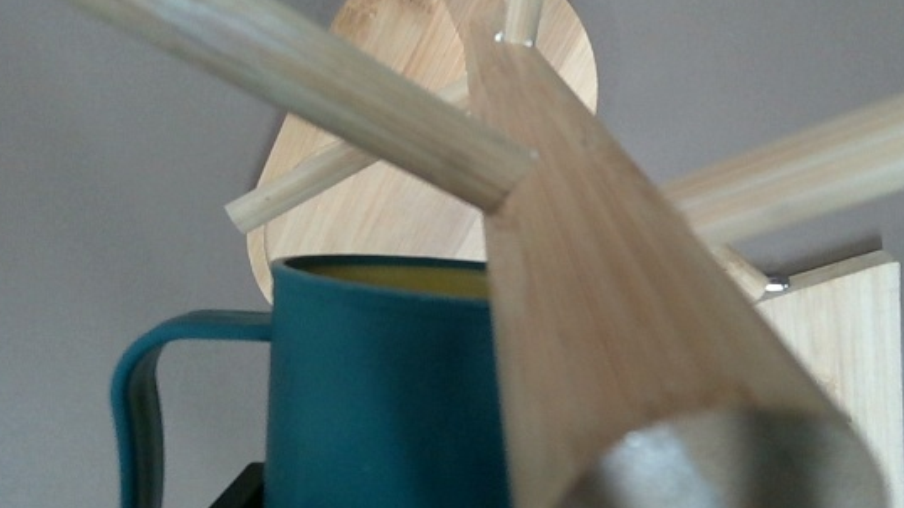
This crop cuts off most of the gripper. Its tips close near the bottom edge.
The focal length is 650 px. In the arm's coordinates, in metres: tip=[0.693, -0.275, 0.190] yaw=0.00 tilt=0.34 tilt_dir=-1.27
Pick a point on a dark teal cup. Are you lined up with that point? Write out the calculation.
Dark teal cup: pixel (378, 453)
Going straight down, the gripper lands at: (457, 234)
Offset right in the picture ≈ -0.014 m
Offset up in the picture ≈ 0.058 m (measured in the arm's xy plane; from this camera angle, the point appears below the landing spot)
Picture right, in the arm's axes = (cos(yaw), sin(yaw)) = (cos(0.00), sin(0.00)) = (1.000, 0.000)
Picture up, in the arm's axes = (-sin(yaw), cos(yaw)) = (0.000, 1.000)
Move = offset right · picture right + offset up · picture up = -0.014 · (1.000, 0.000) + 0.058 · (0.000, 1.000) = (-0.014, 0.058) m
Goal = tip + move = (0.693, -0.275) + (-0.014, 0.058) = (0.679, -0.217) m
Distance to move = √((-0.014)² + 0.058²) = 0.060 m
Lined up (within 0.02 m)? 0.060 ≥ 0.02, so no
